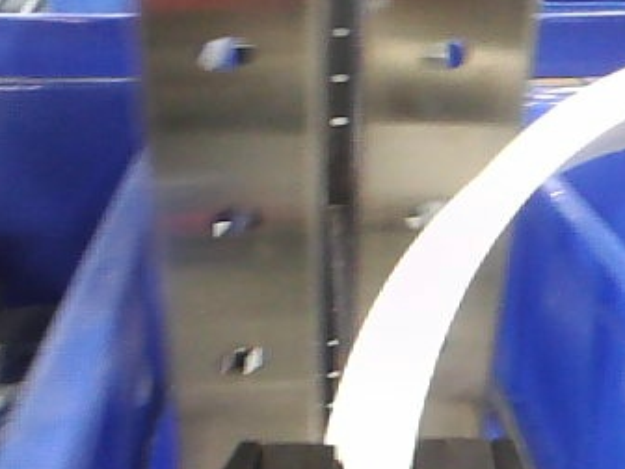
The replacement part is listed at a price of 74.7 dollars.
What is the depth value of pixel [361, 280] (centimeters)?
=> 28.7
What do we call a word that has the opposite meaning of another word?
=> An antonym
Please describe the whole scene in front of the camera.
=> A large metal hinge with holes in both of its leaves stands upright in the middle of the view, with blue bins or plastic-looking surfaces around it. A curved white strip sweeps across the right side in front of the metal. Dark gripper parts show along the bottom edge, and the picture is somewhat blurry.
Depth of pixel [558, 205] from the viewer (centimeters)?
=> 45.2
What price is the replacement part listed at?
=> 74.7 dollars
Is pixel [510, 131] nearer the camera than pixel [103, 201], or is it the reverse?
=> pixel [510, 131]
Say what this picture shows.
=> It shows a close, slightly blurry view of a metal hinge among blue surfaces, with a curved white object partly in front of it.
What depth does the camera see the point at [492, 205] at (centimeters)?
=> 12.5
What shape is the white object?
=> It is a long, curved band, like an arc.
